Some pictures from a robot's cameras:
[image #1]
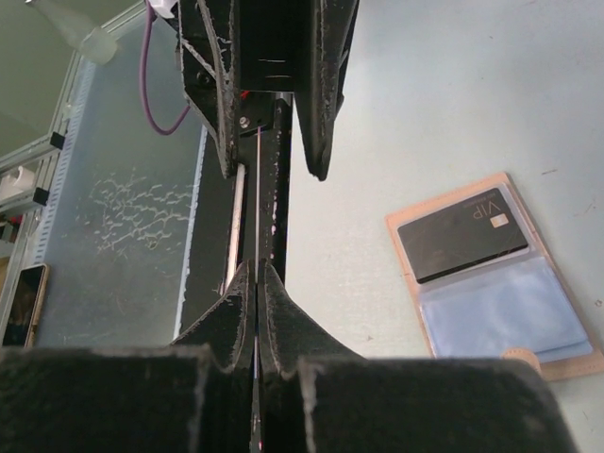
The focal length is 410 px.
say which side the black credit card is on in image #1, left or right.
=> right
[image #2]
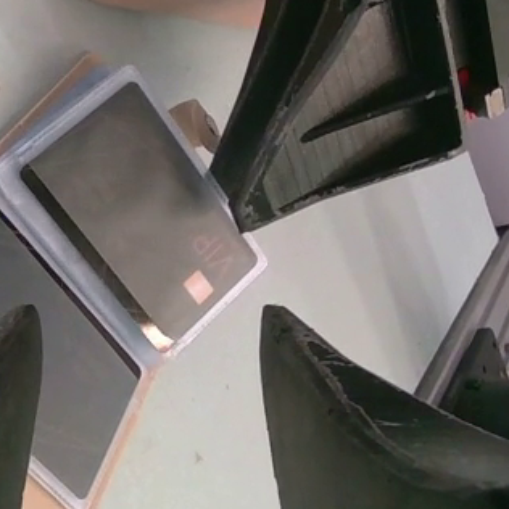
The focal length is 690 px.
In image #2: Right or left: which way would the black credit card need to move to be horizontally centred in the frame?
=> right
